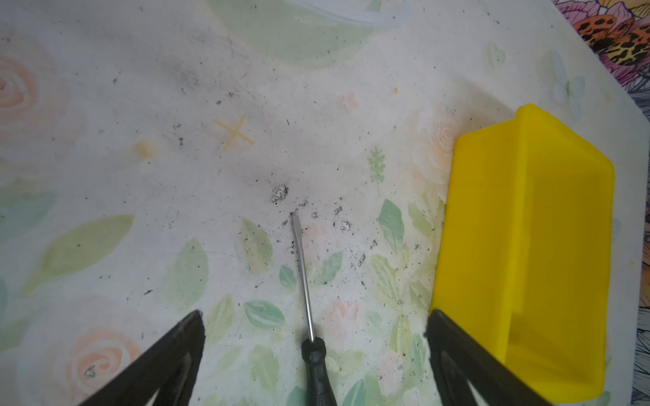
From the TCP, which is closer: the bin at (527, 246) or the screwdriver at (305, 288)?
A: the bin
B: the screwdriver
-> B: the screwdriver
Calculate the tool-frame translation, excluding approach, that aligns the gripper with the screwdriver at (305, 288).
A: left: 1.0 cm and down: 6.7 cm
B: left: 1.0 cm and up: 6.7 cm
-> A: left: 1.0 cm and down: 6.7 cm
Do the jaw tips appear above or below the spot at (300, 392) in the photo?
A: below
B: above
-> B: above
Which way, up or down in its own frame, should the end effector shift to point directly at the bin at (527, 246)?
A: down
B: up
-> A: down
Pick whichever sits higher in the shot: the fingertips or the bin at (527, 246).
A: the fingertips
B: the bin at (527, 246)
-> B: the bin at (527, 246)
